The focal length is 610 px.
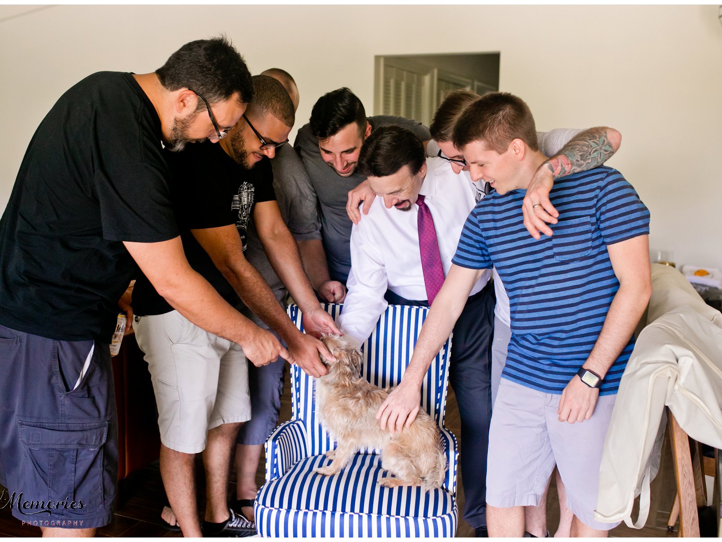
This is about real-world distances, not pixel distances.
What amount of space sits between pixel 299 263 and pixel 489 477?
1144 millimetres

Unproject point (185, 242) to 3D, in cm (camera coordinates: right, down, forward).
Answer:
(-63, -10, 217)

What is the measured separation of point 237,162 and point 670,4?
3997mm

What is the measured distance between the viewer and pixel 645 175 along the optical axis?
4.94m

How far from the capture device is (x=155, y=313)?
2239 mm

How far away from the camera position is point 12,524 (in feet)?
8.88

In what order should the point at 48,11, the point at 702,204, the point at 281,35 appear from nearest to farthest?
the point at 702,204 → the point at 281,35 → the point at 48,11

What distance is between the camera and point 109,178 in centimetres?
159

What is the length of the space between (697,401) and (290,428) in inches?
54.8

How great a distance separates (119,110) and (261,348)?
2.79 feet

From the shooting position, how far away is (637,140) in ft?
16.1

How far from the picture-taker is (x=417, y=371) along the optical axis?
214cm

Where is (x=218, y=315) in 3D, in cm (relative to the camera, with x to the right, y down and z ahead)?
(-43, 13, 186)

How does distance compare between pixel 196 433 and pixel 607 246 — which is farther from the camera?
pixel 196 433

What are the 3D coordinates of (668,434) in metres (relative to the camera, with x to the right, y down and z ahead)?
(1.29, 0.68, 2.59)

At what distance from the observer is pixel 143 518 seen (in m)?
2.83

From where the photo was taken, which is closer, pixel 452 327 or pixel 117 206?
pixel 117 206

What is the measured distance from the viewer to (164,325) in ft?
7.34

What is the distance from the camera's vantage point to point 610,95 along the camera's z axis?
491 cm

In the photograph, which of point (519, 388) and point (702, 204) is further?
point (702, 204)

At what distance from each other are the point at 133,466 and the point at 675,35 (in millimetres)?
4744

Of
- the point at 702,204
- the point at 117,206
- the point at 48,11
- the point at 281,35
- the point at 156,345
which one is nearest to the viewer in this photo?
the point at 117,206

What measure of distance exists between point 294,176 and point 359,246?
21.5 inches
